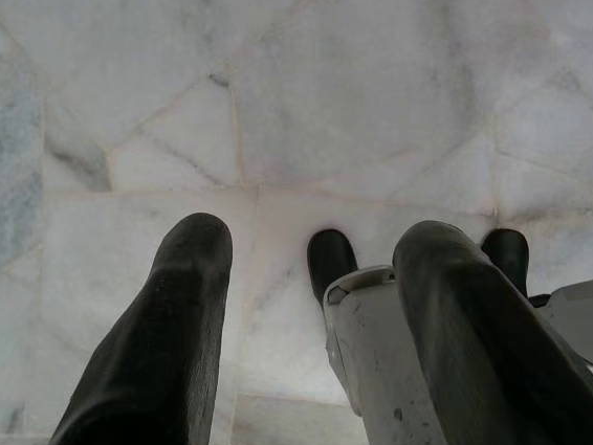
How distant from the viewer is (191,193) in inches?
24.94

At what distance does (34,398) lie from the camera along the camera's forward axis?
2.111 feet

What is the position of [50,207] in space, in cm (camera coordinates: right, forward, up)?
(-37.4, 63.2, 2.2)

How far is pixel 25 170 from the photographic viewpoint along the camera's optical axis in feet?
2.059

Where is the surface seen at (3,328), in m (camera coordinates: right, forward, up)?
(-0.452, 0.636, -0.163)

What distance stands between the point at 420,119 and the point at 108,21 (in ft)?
1.603

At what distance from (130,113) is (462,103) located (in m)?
0.498

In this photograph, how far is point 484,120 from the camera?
25.28 inches

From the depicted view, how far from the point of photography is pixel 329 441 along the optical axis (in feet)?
2.143

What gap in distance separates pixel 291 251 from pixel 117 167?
0.292m

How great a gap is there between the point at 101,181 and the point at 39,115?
13.6 cm

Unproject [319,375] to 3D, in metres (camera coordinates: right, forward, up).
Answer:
(0.034, 0.648, -0.234)

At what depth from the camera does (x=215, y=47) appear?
24.69 inches

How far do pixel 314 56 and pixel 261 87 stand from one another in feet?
0.302

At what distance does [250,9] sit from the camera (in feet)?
2.054

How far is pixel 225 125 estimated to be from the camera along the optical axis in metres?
0.632

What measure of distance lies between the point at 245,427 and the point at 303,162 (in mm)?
415

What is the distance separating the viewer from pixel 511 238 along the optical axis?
0.637 metres
